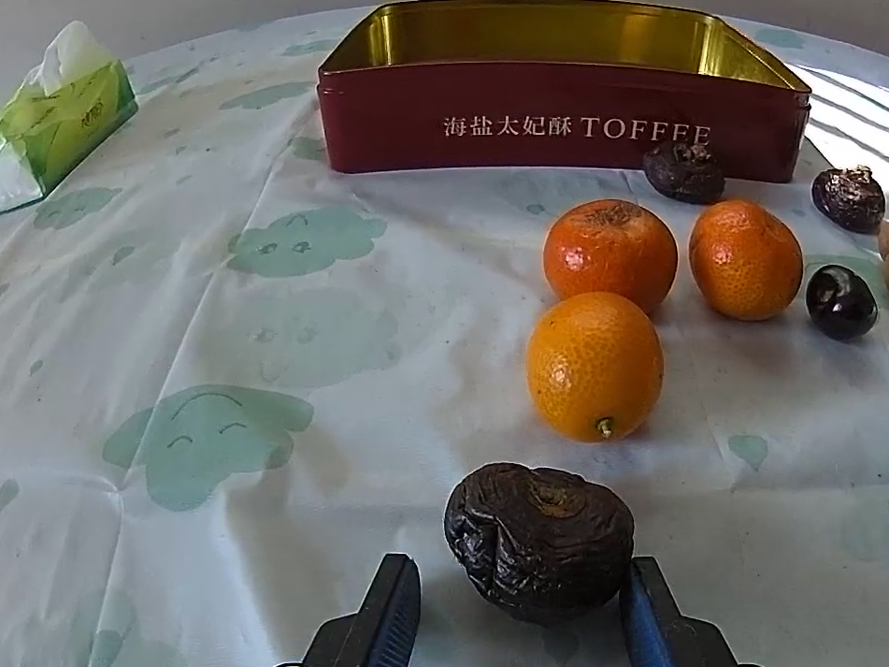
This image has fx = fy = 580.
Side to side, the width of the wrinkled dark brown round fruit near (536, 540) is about 4 cm.
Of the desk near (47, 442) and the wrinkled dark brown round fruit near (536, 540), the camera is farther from the desk.
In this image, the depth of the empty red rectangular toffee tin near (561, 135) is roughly 23 cm.
